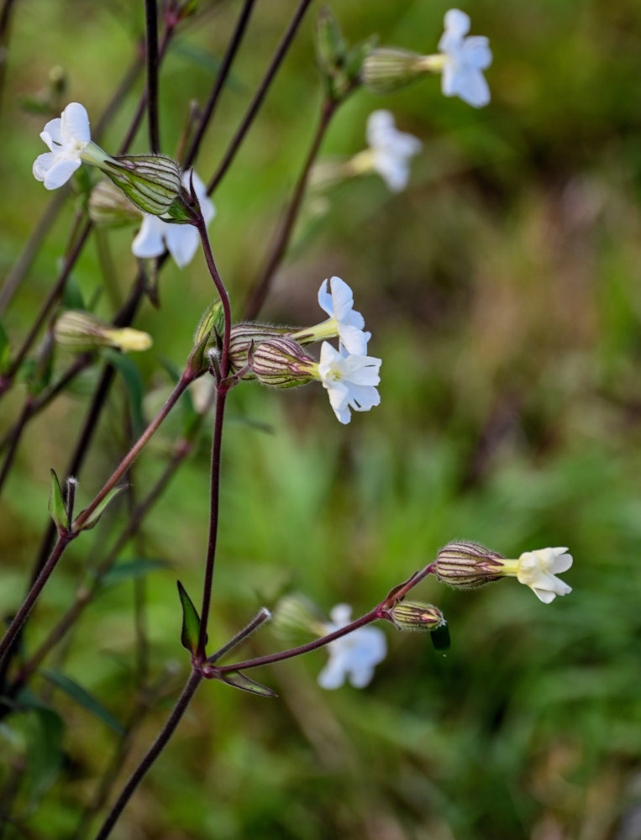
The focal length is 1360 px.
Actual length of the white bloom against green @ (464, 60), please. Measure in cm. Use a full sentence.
The estimated length of the white bloom against green @ (464, 60) is 2.6 cm.
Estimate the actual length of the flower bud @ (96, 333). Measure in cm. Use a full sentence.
The estimate for the length of the flower bud @ (96, 333) is 2.4 cm.
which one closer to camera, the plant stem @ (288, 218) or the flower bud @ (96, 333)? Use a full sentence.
Out of the plant stem @ (288, 218) and the flower bud @ (96, 333), closest to the camera is the flower bud.
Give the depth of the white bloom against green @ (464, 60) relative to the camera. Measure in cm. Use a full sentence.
Measured from the camera, the white bloom against green @ (464, 60) is 35.7 cm away.
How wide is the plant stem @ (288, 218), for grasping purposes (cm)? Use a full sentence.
From the image, the width of the plant stem @ (288, 218) is estimated at 0.3 cm.
